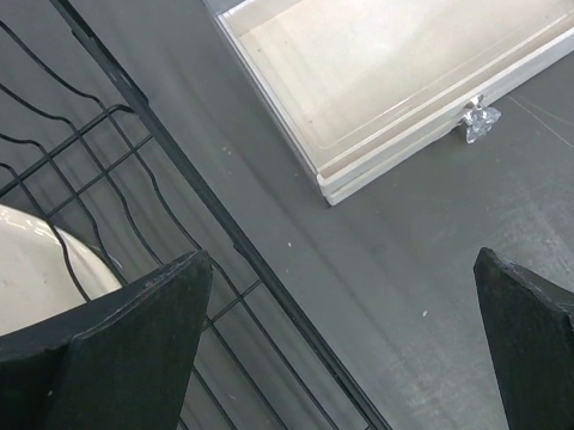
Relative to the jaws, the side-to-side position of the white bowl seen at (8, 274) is 8.3 inches left.
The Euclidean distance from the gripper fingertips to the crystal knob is 7.2 inches.
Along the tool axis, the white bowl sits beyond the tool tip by 2.8 inches.
